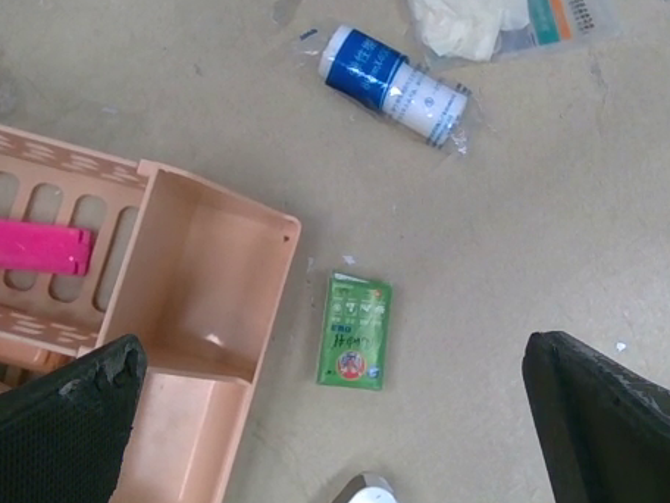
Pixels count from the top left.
> How far does the hand have to reach forward to get level with the orange tray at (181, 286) (cm)? No need to be exact. Digits only.
13
> How much further along its pointing direction must the tool tip go to reach the level of the green packet (cm)? No need to be exact. Digits only.
12
> How far is the orange tray displaced sideways from the gripper fingers (cm)? No need to be exact.
10 left
